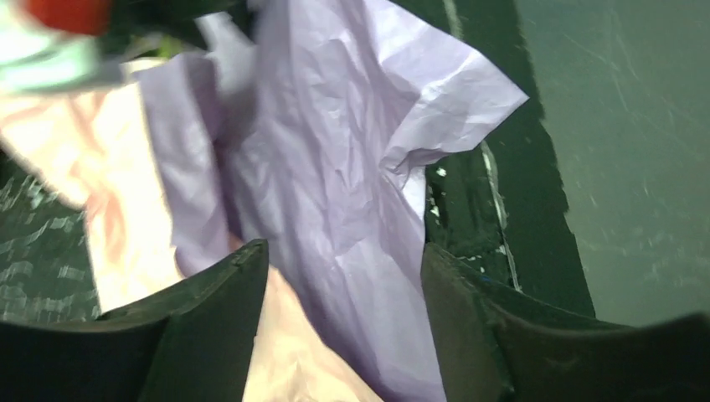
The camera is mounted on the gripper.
**Question:** would 4 cm of forward travel leave the gripper short of the lilac paper at pixel (x=341, y=77)
**Answer:** Yes

